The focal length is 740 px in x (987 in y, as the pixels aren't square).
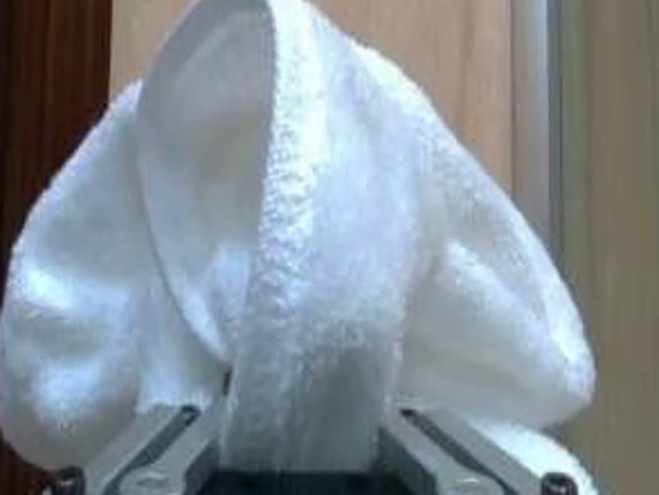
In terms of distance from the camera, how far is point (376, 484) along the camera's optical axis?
0.549 feet

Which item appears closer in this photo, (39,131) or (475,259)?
(475,259)

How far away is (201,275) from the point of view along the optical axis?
207 mm

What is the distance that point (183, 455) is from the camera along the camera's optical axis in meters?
0.16

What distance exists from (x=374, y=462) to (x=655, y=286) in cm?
64.6

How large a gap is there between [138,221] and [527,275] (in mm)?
118

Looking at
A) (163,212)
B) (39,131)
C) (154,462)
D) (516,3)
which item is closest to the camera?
(154,462)

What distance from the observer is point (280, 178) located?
16.7cm

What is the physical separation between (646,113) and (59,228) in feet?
2.20

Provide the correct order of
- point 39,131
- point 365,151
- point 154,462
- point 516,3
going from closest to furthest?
point 154,462 < point 365,151 < point 39,131 < point 516,3

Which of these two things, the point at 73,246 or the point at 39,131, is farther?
the point at 39,131

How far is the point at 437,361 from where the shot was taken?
0.22 meters

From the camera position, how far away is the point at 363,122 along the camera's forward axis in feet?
0.62

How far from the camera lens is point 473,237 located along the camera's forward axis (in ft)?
0.72

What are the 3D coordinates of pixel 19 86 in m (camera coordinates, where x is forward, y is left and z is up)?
(0.445, 0.198, 0.076)

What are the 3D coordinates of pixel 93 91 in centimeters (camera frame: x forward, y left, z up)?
(46.3, 15.5, 7.7)

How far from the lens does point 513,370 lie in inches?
8.79

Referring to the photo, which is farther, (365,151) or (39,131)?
(39,131)

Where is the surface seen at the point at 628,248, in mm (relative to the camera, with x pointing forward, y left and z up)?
(769, -292, 2)

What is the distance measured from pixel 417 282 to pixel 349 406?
1.66 inches

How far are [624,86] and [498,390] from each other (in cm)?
62.8

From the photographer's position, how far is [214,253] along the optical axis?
8.05 inches
